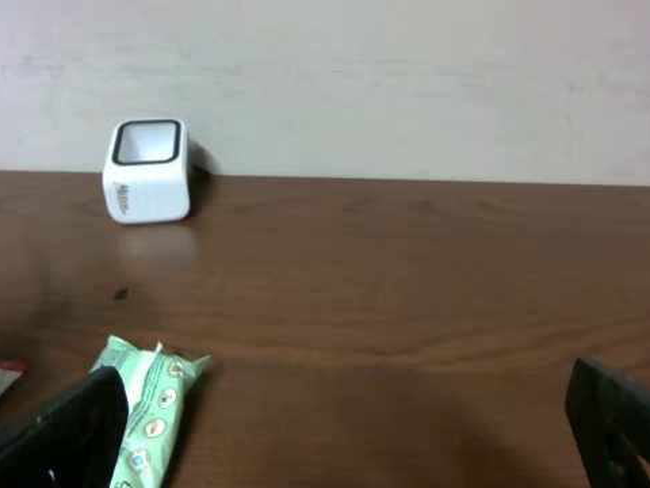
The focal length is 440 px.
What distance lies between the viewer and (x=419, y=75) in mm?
517

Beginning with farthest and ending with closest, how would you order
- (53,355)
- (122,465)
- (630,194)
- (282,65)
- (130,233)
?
(630,194)
(282,65)
(130,233)
(53,355)
(122,465)

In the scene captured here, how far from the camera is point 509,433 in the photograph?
0.266 metres

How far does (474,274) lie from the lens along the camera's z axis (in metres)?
0.409

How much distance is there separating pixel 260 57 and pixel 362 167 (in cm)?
18.4

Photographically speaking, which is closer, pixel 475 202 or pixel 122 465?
pixel 122 465

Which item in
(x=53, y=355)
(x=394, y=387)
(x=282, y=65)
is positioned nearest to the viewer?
(x=394, y=387)

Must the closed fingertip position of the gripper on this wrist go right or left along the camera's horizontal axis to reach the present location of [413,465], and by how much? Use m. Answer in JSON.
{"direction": "right", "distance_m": 0.048}

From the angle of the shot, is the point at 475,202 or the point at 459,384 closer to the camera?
the point at 459,384

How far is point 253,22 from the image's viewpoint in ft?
1.640

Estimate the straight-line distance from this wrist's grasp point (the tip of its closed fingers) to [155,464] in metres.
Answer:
0.184

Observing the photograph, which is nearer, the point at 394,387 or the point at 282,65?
the point at 394,387

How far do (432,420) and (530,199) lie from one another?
36.8 centimetres

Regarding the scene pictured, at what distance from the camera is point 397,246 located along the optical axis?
0.451 metres

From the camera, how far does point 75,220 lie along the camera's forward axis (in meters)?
0.502

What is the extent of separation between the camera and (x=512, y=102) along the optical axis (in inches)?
20.72

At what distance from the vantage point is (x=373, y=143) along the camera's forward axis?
0.566 metres

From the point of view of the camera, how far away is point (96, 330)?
0.348 m

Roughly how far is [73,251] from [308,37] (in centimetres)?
34.3

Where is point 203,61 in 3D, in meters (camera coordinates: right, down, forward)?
(-0.144, -0.218, 0.526)

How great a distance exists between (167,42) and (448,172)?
38.3cm

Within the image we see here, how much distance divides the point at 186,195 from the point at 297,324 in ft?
0.697

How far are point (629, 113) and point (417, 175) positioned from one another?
26.6cm

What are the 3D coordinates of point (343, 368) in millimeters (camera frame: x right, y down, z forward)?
(13, 88, 313)

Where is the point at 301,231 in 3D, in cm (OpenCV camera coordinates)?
(-2.5, -1.4, 47.9)

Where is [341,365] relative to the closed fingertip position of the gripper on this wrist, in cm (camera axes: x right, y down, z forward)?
(1.0, 5.2, 21.9)

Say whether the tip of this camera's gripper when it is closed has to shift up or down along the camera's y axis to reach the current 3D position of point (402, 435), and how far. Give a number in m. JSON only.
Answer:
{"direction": "down", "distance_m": 0.082}
